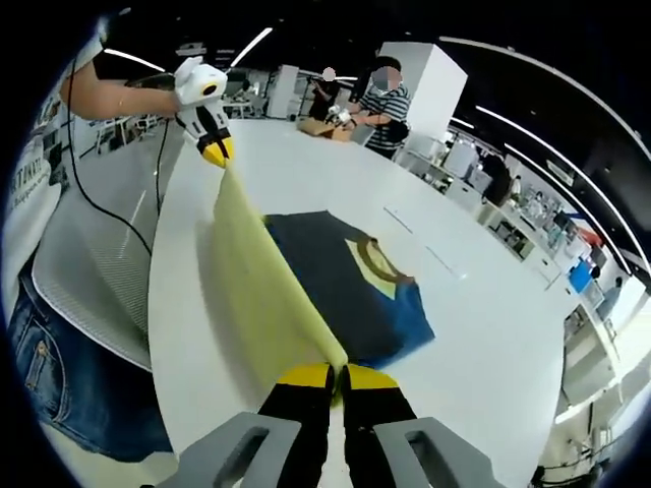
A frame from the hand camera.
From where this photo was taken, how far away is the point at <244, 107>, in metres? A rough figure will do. Somewhere near 3.87 metres.
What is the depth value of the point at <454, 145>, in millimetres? I'd estimate 1942 millimetres.
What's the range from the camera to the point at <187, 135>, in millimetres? 221 millimetres from the camera.
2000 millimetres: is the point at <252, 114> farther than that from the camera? Yes.
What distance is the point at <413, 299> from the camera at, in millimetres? That's 335 millimetres.
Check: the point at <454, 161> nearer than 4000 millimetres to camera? Yes.
